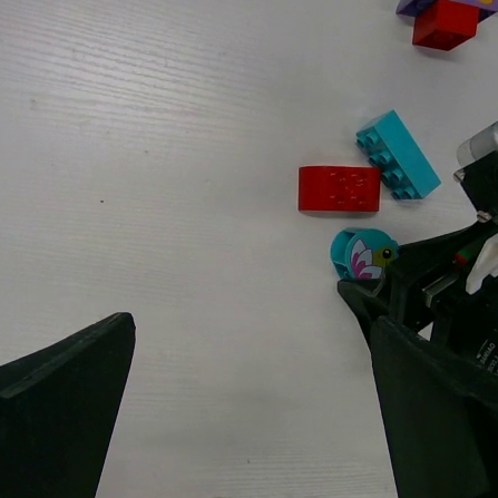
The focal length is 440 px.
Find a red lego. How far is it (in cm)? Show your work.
Pixel: (328, 188)
Edge pixels: (299, 189), (380, 189)
Apparent span = 380 - 299 = 81 px
Actual span ≈ 5.9 cm
Distance from the camera = focal length × actual span / apparent span = 440 × 5.9 / 81 = 32.0 cm
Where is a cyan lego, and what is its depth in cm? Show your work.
Pixel: (387, 142)
Edge pixels: (372, 122), (422, 197)
Apparent span = √((422 - 372)² + (197 - 122)²) = 90 px
Actual span ≈ 6.3 cm
Distance from the camera = focal length × actual span / apparent span = 440 × 6.3 / 90 = 30.8 cm
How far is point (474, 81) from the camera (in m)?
0.336
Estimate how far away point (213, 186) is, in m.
0.308
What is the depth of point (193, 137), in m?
0.300
